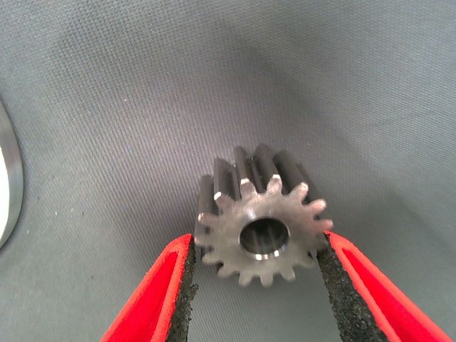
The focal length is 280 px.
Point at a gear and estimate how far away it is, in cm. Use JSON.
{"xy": [260, 231], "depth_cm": 9.0}
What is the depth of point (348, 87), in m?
0.09
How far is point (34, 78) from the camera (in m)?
0.08
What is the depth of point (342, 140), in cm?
9.4
